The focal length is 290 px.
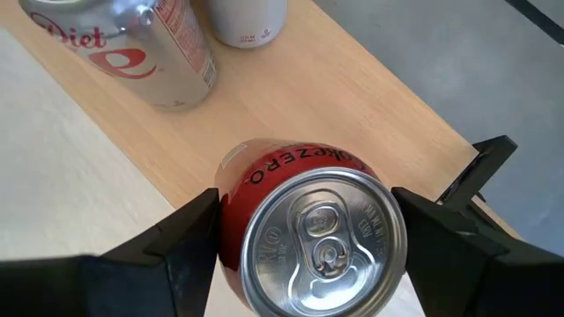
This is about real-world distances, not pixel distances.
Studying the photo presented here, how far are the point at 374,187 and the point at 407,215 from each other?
1.7cm

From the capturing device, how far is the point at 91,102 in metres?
0.224

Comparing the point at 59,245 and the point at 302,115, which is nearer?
the point at 302,115

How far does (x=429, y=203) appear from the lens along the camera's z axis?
9.2 centimetres

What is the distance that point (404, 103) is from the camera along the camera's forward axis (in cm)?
22.5

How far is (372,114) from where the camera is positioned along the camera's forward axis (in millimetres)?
224

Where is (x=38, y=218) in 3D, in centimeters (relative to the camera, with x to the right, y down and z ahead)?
(-30.1, 7.5, 35.3)

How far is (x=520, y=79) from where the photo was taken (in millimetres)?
1230

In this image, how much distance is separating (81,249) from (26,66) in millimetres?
255

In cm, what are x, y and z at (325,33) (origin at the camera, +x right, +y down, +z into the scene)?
(3.7, -10.3, 23.3)

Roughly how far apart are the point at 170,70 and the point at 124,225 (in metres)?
0.269

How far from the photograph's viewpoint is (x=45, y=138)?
366mm

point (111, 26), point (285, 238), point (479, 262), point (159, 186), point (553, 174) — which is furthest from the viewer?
point (553, 174)

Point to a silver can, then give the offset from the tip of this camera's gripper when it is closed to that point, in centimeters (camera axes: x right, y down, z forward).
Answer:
[151,44], offset (-7.1, -7.2, 2.3)

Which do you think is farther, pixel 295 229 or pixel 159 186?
pixel 159 186

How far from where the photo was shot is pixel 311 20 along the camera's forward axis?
23.4cm

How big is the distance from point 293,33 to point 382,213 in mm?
187

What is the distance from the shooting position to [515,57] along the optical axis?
4.072ft
